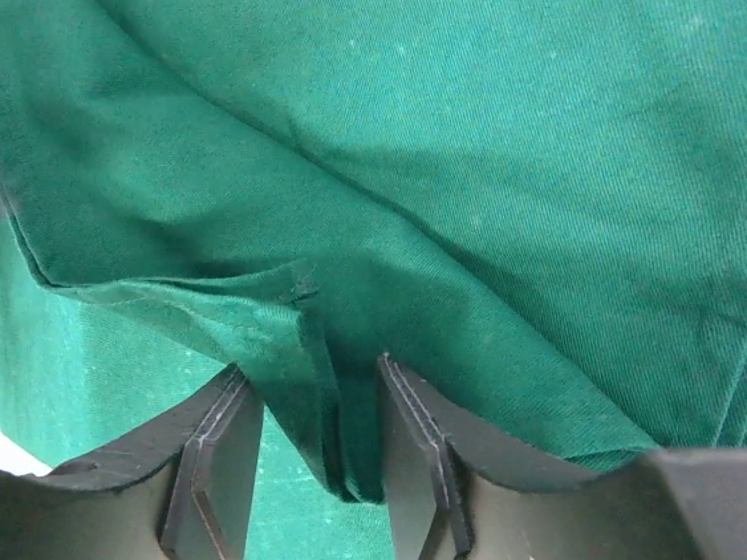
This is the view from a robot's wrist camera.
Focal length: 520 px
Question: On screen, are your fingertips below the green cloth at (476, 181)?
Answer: Yes.

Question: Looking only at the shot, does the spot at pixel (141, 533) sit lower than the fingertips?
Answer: Yes.

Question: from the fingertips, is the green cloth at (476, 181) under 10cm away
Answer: Yes.

